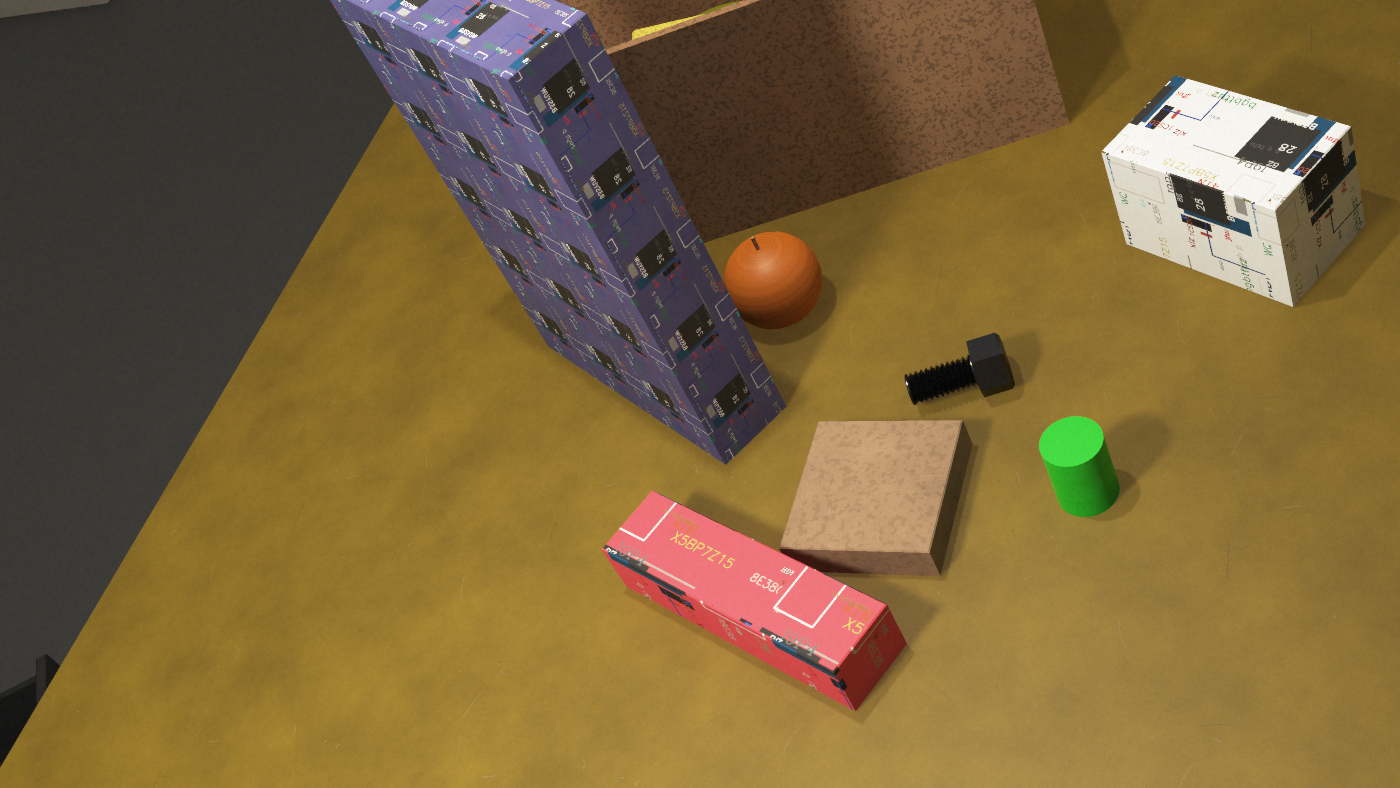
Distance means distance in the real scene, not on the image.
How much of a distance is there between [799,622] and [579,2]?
63.4 cm

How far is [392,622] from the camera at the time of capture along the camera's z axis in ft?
3.577

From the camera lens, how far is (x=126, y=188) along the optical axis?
298.2cm

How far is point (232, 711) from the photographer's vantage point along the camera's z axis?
1090 millimetres

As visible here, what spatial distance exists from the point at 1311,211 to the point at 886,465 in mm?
272

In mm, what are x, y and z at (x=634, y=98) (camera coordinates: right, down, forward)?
(-42, -190, 1131)

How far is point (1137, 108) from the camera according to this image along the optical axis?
1.150 m

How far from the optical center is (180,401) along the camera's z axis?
8.282 ft

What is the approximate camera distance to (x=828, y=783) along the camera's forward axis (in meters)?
0.901

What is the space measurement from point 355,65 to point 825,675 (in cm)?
227.3

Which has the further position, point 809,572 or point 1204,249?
point 1204,249

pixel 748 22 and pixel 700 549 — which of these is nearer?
pixel 700 549

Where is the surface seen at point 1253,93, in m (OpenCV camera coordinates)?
(0.353, -0.192, 1.119)

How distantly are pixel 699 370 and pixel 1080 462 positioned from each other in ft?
0.760

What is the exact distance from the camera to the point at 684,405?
3.437ft

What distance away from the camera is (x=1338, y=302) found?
985mm

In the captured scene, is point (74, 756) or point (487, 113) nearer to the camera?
point (487, 113)
